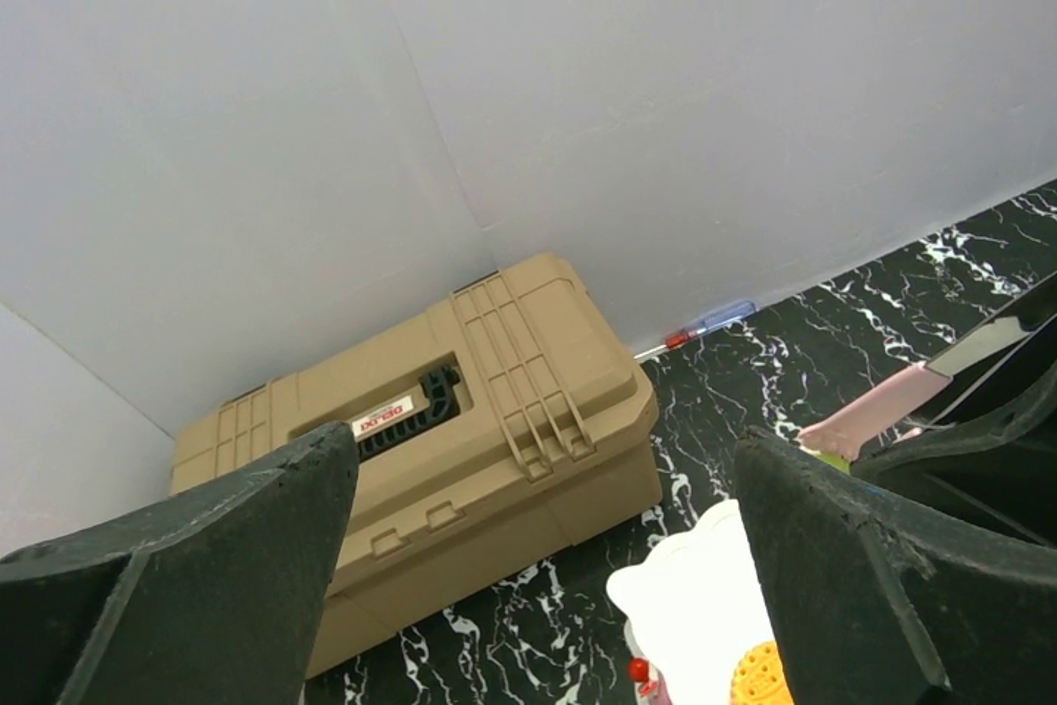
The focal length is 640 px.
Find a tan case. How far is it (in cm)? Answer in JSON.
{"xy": [498, 488], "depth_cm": 50.0}
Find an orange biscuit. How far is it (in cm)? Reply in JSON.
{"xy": [761, 679], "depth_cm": 28.6}
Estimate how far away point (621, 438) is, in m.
0.511
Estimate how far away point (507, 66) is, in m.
0.577
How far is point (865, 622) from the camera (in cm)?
8.8
